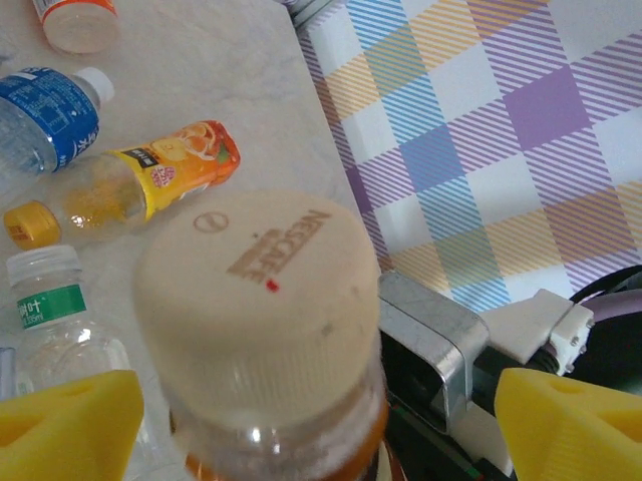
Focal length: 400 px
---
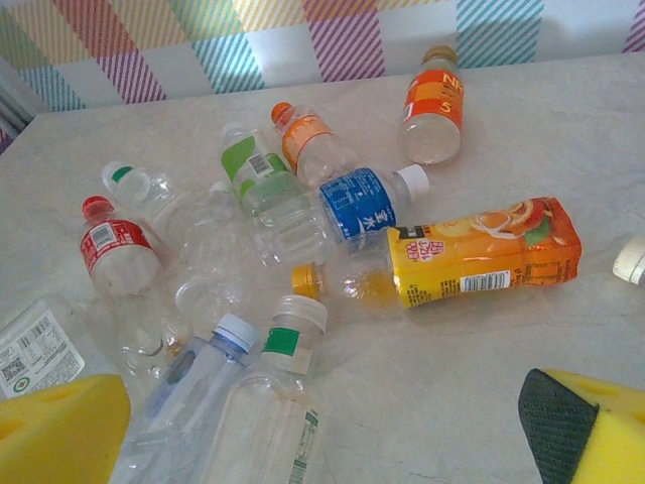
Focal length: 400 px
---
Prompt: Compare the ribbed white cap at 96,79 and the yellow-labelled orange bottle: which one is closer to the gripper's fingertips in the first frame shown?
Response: yellow-labelled orange bottle

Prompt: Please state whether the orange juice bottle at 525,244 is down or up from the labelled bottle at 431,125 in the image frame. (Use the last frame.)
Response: down

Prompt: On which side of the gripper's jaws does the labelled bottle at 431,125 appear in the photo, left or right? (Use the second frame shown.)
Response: right

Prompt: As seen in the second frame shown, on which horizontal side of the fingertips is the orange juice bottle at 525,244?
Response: right

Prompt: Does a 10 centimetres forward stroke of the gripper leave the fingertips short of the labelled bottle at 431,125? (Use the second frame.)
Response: yes

